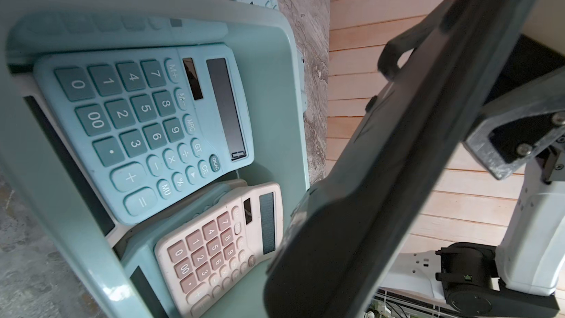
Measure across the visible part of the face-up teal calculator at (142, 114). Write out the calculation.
Actual size ~ 14.7 cm
Edges: (71, 148), (238, 70)
Size in pixels = sqrt((238 - 71)**2 + (148 - 70)**2) = 184 px
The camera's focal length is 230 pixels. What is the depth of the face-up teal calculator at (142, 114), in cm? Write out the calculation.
Distance from the camera = focal length * actual size / size in pixels = 230 * 14.7 / 184 = 18.4 cm
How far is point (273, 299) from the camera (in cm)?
6.9
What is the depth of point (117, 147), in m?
0.168
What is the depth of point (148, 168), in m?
0.188
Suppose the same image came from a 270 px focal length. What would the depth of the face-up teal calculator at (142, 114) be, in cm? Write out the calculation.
Distance from the camera = focal length * actual size / size in pixels = 270 * 14.7 / 184 = 21.6 cm
